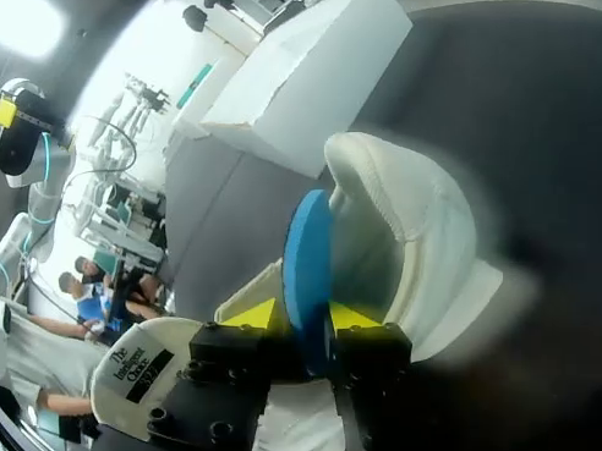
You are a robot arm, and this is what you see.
Order the surface at (x=403, y=308) and the surface at (x=197, y=59) by distance to the camera: which is closest? Answer: The surface at (x=403, y=308)
Let me know the depth of the surface at (x=197, y=395). Round it. Answer: 6 centimetres
Give the depth of the surface at (x=248, y=54) relative to the camera. Round it. Answer: 375 centimetres
Find out if the surface at (x=121, y=34) is farther than 600 centimetres from the camera Answer: No
does the surface at (x=239, y=328) exceed 6.1 centimetres in distance from the camera Answer: Yes
